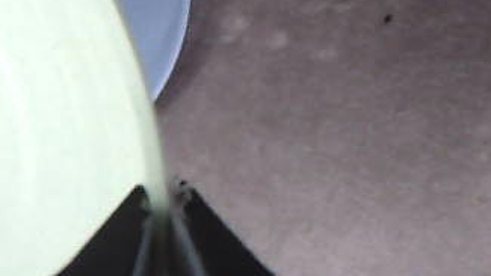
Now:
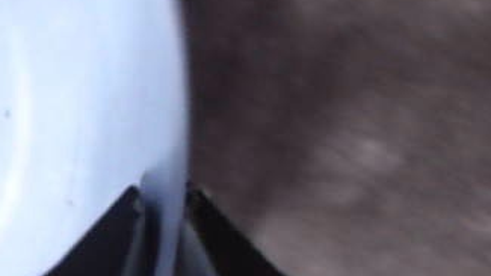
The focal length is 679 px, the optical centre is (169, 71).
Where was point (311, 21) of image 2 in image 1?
out of view
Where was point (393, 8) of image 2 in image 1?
out of view
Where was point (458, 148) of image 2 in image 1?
[272, 16]
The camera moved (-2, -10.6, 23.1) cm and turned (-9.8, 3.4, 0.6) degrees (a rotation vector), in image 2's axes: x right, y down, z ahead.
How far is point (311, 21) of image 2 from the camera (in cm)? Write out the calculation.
Match in image 1: out of view, so can't triangulate
Depth by eye ~ 13.0 cm
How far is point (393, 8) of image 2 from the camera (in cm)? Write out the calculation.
Match in image 1: out of view, so can't triangulate
Depth by eye ~ 12.5 cm
